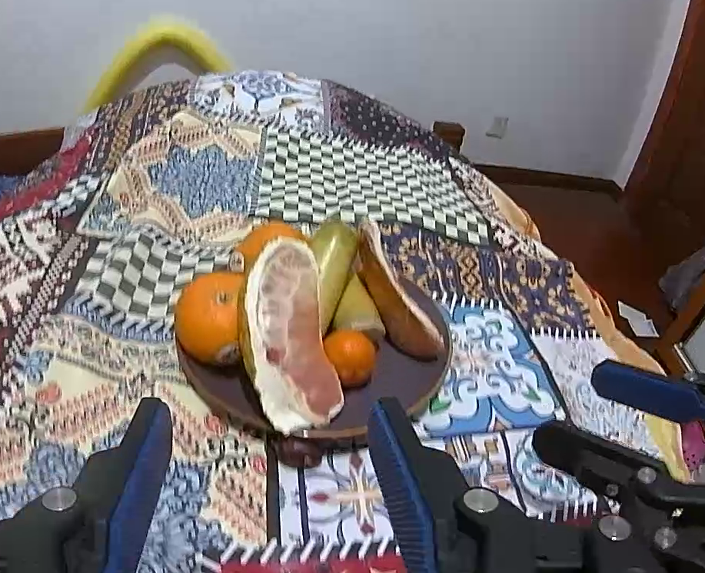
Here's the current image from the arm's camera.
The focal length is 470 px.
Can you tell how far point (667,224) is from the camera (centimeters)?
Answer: 179.7 centimeters
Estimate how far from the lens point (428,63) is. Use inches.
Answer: 59.9 inches
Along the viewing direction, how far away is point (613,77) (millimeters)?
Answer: 1715 millimeters
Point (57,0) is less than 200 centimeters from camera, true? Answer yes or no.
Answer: yes
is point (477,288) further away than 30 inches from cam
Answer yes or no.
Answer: no
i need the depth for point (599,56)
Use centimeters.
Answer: 162.9 centimeters
